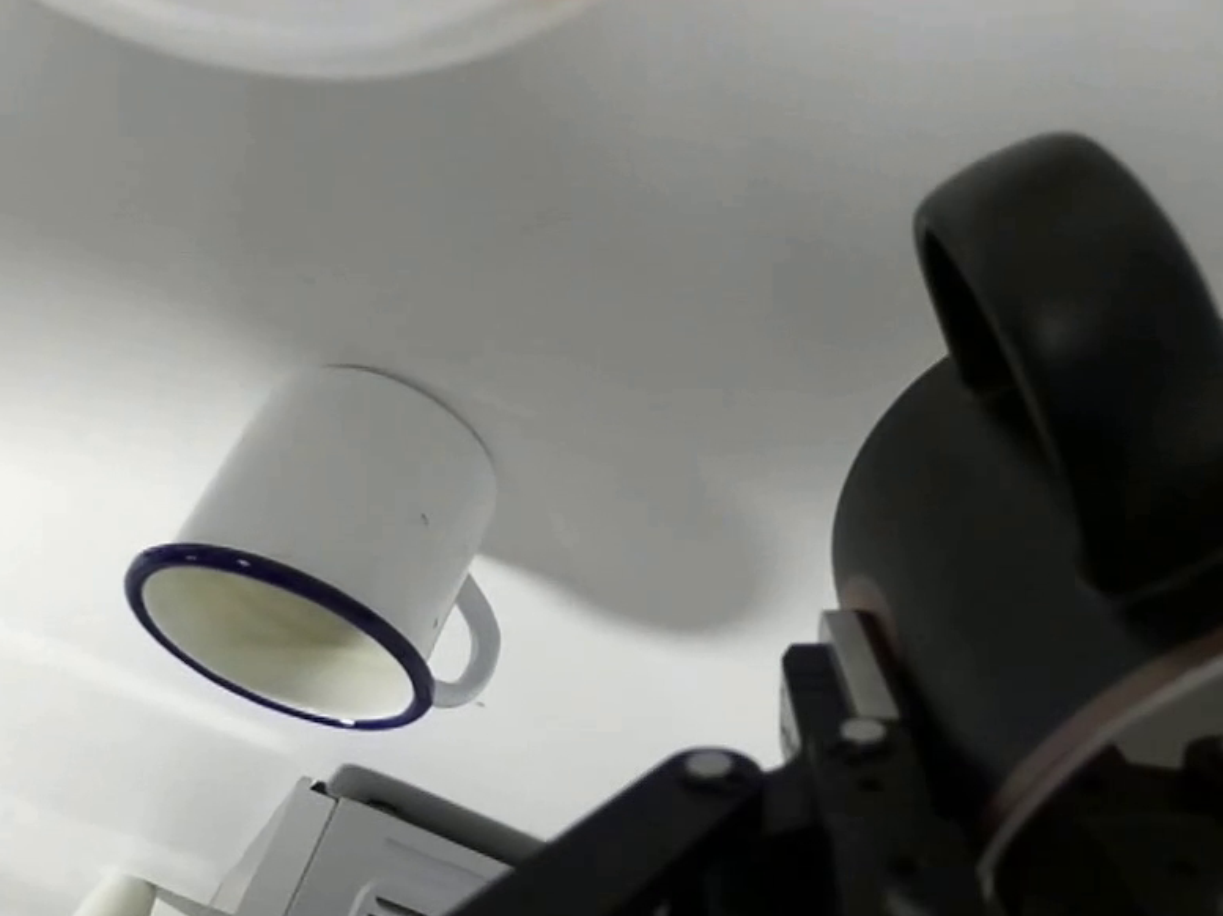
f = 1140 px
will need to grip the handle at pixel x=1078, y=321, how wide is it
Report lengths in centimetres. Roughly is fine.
About 2 centimetres across.

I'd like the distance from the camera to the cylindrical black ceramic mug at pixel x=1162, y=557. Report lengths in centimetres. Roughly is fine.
I'd estimate 12 centimetres.

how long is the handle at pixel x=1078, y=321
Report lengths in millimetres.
49 millimetres end to end.

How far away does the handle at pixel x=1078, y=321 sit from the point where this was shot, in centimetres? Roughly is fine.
The depth is 11 centimetres.

